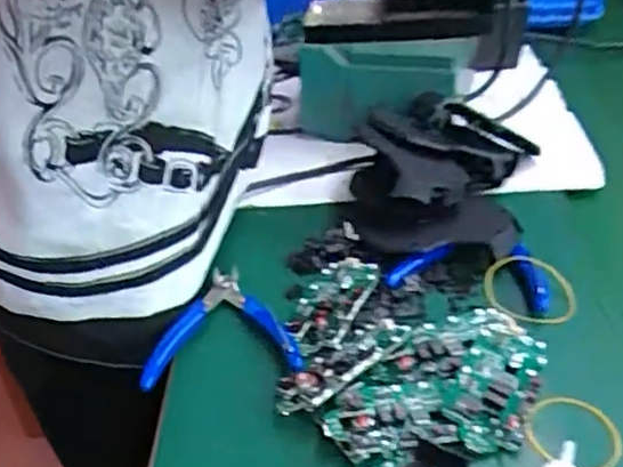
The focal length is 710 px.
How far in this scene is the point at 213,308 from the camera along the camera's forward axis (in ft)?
1.69

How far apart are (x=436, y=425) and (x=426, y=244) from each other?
0.532ft

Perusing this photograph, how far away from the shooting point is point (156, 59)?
0.42m

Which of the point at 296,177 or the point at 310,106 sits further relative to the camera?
the point at 310,106

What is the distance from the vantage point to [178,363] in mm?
493

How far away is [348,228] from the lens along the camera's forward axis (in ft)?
1.88

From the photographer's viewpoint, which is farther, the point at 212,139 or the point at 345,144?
the point at 345,144

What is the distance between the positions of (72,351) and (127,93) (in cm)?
20.5

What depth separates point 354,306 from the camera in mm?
489

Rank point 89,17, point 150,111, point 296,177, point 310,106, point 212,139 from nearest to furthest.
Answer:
point 89,17
point 150,111
point 212,139
point 296,177
point 310,106

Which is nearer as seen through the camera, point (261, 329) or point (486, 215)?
point (261, 329)

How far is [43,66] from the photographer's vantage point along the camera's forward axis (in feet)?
1.28

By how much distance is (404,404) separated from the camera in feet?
1.37

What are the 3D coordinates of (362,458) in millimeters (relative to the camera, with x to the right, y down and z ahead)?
(29, 126, 387)

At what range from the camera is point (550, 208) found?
58.9 centimetres

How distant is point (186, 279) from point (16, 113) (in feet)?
0.54

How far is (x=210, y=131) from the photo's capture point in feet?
1.58

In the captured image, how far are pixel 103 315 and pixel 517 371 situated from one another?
27.7cm

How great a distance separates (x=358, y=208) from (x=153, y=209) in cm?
20.2

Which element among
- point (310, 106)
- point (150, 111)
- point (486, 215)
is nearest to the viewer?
point (150, 111)

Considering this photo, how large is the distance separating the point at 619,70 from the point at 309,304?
0.47 m

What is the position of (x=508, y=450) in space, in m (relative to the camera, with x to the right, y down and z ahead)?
(0.109, 0.121, 0.394)

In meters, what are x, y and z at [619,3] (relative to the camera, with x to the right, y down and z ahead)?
(0.352, -0.259, 0.909)
